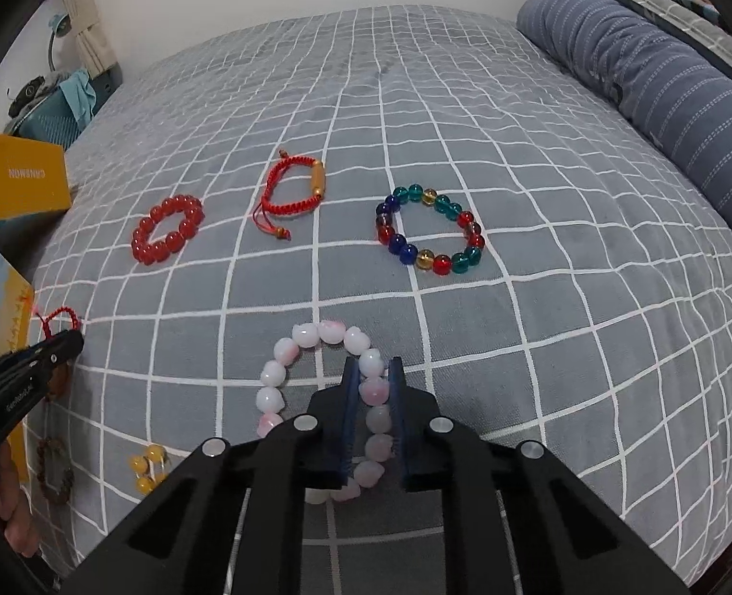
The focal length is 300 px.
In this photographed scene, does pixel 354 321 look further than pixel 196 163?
No

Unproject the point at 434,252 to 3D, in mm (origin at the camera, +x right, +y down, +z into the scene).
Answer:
(38, -25, 159)

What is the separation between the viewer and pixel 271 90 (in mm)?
359

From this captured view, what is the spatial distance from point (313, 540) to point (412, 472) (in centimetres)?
7.4

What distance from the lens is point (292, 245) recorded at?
166mm

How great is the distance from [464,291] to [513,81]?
1.515 feet

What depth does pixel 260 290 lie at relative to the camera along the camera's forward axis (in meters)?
0.152

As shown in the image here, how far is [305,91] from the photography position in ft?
1.092

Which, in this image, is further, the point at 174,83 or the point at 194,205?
the point at 174,83

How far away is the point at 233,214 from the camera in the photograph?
0.189m

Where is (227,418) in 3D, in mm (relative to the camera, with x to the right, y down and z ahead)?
(-65, 57, 119)

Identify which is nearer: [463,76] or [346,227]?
[346,227]

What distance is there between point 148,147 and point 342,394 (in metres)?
0.463

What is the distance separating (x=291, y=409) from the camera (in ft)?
0.399

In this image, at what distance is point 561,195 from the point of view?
0.181 metres

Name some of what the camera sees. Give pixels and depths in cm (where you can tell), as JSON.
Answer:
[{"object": "bedspread", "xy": [512, 173], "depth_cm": 19.7}, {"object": "pink bead bracelet", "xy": [292, 366]}, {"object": "multicoloured bead bracelet", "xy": [431, 232]}]

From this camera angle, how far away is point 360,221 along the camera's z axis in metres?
0.174

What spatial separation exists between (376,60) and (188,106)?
0.358m
